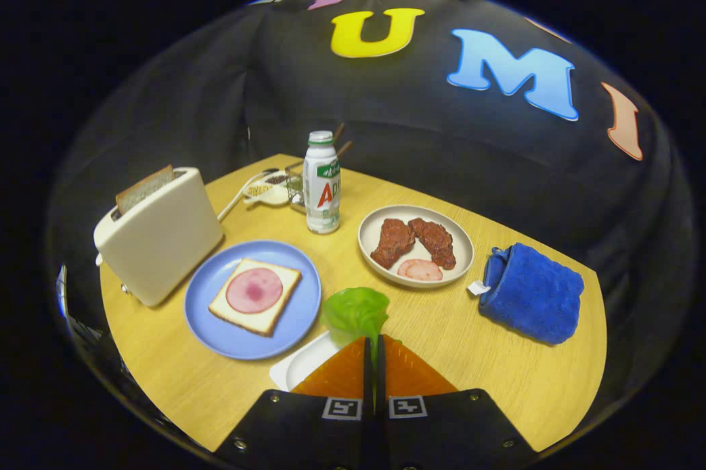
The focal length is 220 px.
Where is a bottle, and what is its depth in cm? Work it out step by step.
Location: (321, 182)
Edges: (302, 182), (340, 182)
Size in pixels = 340 - 302 = 38 px
True size ≈ 6.1 cm
Distance from the camera = focal length × true size / size in pixels = 220 × 6.1 / 38 = 35.3 cm
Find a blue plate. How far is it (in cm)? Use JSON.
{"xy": [210, 324], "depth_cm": 21.9}
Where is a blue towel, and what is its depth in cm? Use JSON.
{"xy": [532, 292], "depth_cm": 26.3}
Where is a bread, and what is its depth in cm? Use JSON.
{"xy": [271, 308], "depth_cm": 24.7}
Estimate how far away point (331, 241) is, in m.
0.400
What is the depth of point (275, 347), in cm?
22.1
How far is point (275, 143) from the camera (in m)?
0.754
